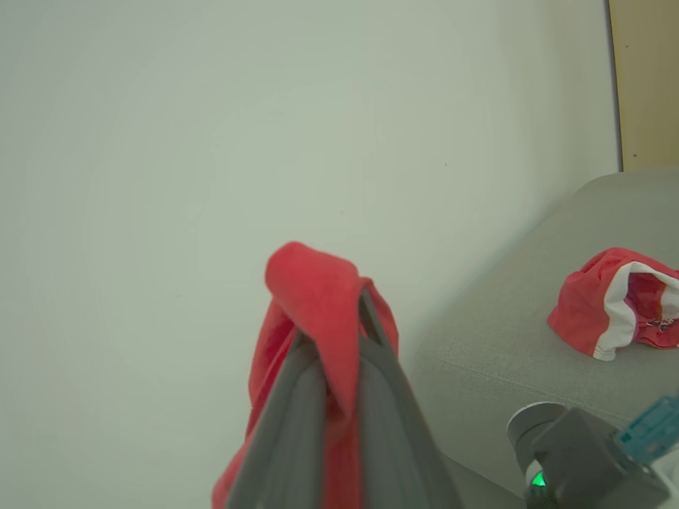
Operator: Along the viewing direction, how far away is the spot at (344, 18), in mm?
Robot: That's 607 mm.
Operator: distance from camera to the spot at (344, 52), in mm?
Robot: Close to 617 mm.
Operator: When you look at this picture and think about how far things are from the camera, which would you say is nearer, the spot at (195, 51) or the spot at (7, 408)?
Robot: The nearer one is the spot at (7, 408).
Operator: Please tell me the depth of the spot at (505, 157) as seen from the camera. In mm, please.
Robot: It's roughly 969 mm from the lens.
Operator: Estimate how far from the lens the spot at (44, 474) is. In mm, please.
Robot: Maybe 413 mm.
Operator: Compute the norm of the vector from the spot at (7, 408) to the spot at (344, 18). In mm, please.
Robot: Approximately 750 mm.
Operator: Distance, the spot at (195, 51) to the spot at (44, 474), in mm?
Robot: Somewhere around 576 mm.
Operator: I'd like the distance from the camera to the spot at (492, 390). In mm, please.
Robot: About 530 mm.
